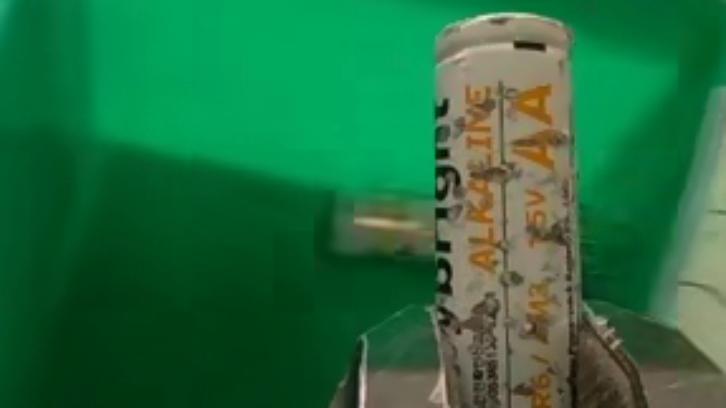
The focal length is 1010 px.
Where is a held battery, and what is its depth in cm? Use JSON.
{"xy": [504, 259], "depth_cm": 9.3}
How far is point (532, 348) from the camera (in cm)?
9.1
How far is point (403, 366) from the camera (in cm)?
7.9
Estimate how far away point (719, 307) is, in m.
0.140
